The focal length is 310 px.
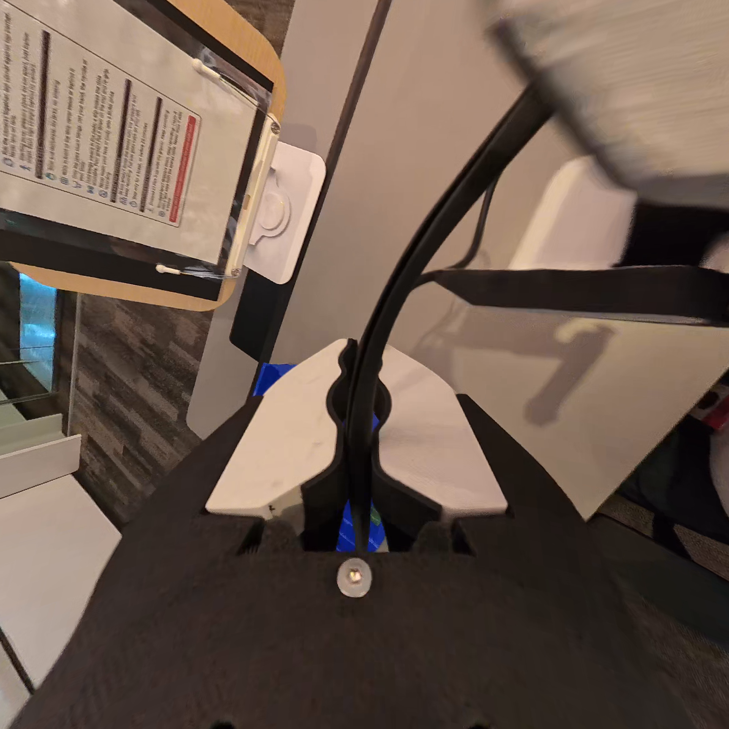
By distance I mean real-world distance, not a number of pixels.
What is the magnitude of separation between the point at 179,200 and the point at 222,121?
0.10m

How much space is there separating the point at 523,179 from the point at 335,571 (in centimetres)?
48.5

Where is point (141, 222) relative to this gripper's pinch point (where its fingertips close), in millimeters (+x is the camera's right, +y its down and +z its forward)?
(-264, -160, 220)

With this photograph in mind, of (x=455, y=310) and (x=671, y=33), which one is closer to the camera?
(x=671, y=33)

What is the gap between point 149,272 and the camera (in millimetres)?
396

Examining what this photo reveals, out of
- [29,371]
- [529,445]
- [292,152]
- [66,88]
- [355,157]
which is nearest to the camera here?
[66,88]

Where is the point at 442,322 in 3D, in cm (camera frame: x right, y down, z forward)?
(11.8, -6.4, 46.3)

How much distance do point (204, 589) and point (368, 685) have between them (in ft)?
0.09

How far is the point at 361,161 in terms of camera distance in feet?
1.58

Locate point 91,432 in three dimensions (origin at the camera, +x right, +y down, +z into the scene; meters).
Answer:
(-2.305, 0.576, 2.584)

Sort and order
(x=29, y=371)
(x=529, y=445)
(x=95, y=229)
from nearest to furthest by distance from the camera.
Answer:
(x=95, y=229) < (x=529, y=445) < (x=29, y=371)

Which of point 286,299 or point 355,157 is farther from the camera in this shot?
point 286,299

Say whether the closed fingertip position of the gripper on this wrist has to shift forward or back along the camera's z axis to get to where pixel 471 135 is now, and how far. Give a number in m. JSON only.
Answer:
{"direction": "forward", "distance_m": 0.267}

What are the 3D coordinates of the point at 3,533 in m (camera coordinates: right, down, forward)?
(-2.613, 1.226, 2.217)

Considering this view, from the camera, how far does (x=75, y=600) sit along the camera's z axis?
6.728 ft

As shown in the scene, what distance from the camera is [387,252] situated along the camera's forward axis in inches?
19.08

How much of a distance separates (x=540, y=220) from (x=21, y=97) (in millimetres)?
434

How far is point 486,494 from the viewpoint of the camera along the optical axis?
0.07 metres

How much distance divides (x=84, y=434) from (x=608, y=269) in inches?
143.33

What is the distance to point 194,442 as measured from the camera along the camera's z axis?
1.96m

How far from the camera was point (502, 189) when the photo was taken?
40.4 centimetres

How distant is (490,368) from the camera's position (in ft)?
1.45

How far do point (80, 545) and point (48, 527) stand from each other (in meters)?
0.30

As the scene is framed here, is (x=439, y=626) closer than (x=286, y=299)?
Yes

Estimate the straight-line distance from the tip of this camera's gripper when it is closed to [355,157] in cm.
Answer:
46.8

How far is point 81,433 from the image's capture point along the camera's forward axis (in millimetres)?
2674

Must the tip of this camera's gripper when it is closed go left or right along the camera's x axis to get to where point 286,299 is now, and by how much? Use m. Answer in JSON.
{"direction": "left", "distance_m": 0.147}
